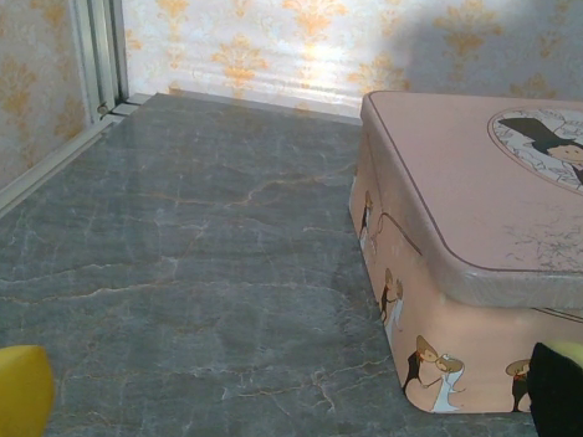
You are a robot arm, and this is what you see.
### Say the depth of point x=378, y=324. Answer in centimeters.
26.8

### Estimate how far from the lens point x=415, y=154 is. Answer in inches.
9.7

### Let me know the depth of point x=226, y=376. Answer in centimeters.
23.3

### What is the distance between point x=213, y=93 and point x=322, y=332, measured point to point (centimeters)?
34.1

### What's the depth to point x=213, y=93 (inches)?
20.5

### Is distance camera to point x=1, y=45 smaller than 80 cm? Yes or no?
Yes

